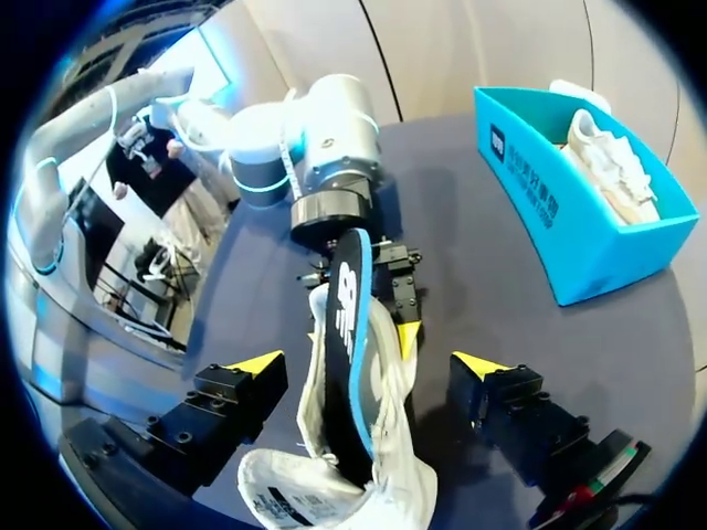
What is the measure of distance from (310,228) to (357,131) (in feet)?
0.456

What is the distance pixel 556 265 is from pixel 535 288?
0.040 m

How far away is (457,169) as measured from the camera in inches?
15.21

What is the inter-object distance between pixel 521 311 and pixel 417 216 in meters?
0.209

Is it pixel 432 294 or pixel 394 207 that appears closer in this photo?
pixel 432 294

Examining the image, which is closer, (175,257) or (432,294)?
(432,294)

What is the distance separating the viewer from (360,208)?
0.182 meters

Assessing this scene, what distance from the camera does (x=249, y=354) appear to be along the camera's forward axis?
307 mm

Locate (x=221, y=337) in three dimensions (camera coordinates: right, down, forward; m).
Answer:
(-0.263, 0.117, 0.343)

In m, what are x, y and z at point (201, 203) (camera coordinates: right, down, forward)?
(-1.022, -0.414, 1.107)

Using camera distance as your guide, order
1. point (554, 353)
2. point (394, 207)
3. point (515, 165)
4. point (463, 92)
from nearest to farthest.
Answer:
1. point (554, 353)
2. point (515, 165)
3. point (394, 207)
4. point (463, 92)

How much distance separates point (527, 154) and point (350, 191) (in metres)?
0.233

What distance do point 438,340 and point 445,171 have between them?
1.019 ft

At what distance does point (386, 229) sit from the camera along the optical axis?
14.05 inches

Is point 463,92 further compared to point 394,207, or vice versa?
point 463,92

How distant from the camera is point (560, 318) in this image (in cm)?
20.3

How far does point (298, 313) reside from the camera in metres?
0.322

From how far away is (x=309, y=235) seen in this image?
0.185m

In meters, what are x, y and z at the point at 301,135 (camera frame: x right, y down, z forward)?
(-0.089, -0.179, 0.259)

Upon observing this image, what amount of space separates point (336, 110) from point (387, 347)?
26.6 centimetres

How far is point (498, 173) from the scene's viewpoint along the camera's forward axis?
0.334 m

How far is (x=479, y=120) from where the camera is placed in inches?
13.11

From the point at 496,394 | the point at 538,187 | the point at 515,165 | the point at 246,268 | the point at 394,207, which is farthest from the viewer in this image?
the point at 246,268
